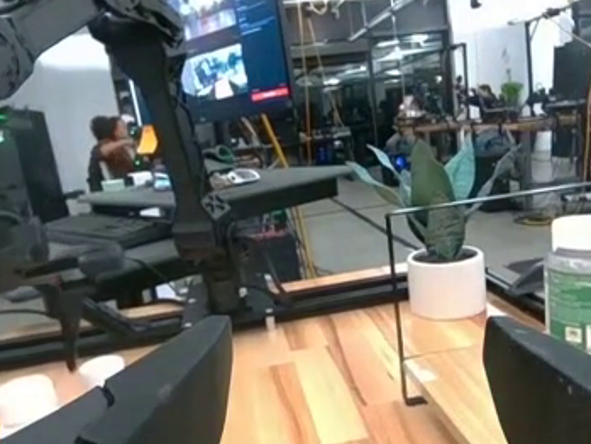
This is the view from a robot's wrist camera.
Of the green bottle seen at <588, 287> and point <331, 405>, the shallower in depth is the green bottle seen at <588, 287>.
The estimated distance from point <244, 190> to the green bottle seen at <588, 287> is 32.8 inches.
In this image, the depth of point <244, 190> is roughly 45.7 inches.
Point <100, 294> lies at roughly 36.1 inches from the camera.
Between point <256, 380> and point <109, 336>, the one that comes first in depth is point <256, 380>.
